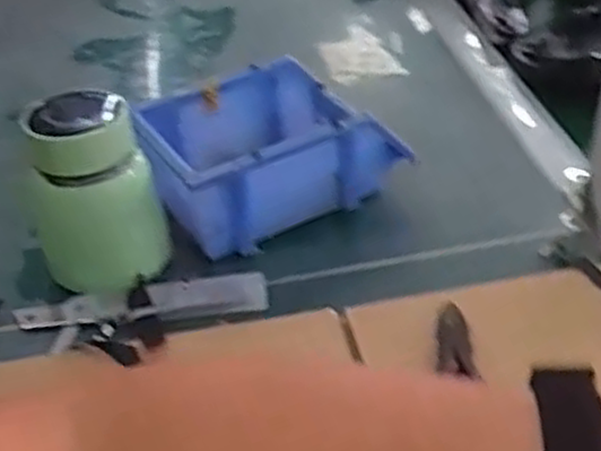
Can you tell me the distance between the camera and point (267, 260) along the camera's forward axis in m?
0.580

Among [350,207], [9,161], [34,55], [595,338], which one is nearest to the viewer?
[595,338]

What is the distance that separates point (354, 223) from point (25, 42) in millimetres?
539

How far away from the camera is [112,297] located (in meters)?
0.554

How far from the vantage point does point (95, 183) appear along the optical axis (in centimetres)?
52.7

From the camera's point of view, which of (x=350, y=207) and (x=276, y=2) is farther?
(x=276, y=2)

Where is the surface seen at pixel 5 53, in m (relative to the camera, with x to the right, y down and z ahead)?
(-0.331, -0.192, 0.959)

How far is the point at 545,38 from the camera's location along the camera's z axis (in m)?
0.774

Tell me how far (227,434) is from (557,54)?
597mm

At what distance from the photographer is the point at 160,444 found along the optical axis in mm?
253

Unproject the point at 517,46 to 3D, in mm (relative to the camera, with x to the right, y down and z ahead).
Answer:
(206, -169, 791)

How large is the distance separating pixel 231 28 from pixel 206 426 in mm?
702

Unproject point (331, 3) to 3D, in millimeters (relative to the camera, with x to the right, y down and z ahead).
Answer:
(35, -246, 937)

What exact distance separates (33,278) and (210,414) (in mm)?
363

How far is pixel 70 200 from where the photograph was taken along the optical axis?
1.733ft

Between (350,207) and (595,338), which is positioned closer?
(595,338)

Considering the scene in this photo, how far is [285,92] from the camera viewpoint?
0.663 meters

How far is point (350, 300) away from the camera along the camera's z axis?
1.744 ft

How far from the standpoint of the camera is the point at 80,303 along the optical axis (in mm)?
550

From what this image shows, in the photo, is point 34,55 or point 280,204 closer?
point 280,204

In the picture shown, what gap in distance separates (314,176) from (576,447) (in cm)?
34.0

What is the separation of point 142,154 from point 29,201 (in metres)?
0.079

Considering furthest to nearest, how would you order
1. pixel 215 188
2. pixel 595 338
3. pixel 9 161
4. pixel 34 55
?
pixel 34 55 → pixel 9 161 → pixel 215 188 → pixel 595 338
